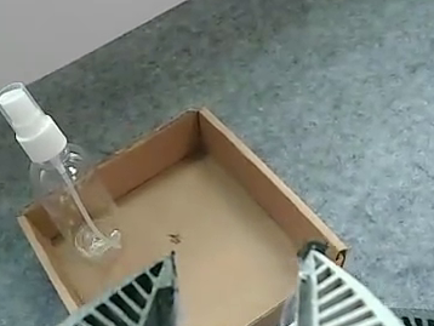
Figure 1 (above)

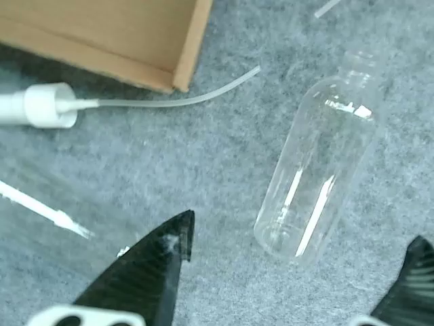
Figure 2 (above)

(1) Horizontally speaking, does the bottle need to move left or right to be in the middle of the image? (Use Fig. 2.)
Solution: left
